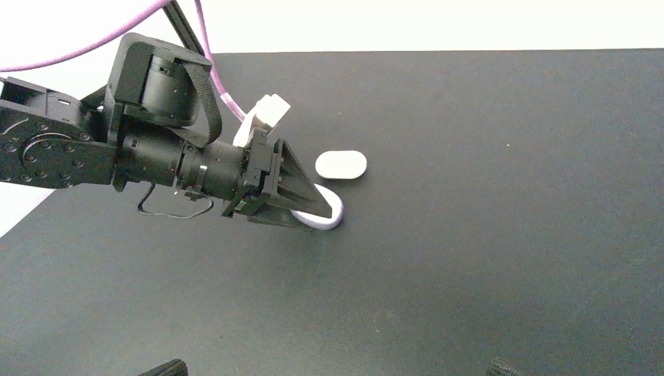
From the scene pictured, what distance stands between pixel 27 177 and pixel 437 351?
12.97 inches

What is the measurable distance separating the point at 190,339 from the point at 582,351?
349mm

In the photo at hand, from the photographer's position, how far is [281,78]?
664 mm

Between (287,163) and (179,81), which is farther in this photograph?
(287,163)

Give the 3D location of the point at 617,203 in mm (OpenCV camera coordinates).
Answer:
(282, 14, 326)

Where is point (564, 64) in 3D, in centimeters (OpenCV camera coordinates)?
(33.7, -17.8, 47.9)

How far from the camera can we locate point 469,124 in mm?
447

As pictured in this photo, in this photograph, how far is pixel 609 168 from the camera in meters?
0.353

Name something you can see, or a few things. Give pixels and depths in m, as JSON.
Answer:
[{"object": "white case", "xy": [341, 164], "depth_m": 0.432}, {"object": "lavender case", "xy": [336, 205], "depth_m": 0.377}]

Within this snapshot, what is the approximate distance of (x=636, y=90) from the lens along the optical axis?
0.414m

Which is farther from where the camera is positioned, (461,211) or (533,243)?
(461,211)

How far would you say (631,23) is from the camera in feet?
1.533

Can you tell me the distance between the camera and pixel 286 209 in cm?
37.5

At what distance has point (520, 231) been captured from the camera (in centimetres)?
33.2

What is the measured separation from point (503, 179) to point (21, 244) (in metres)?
0.703

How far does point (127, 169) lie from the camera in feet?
0.854

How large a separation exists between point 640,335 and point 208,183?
359 millimetres

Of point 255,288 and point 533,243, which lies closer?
point 533,243
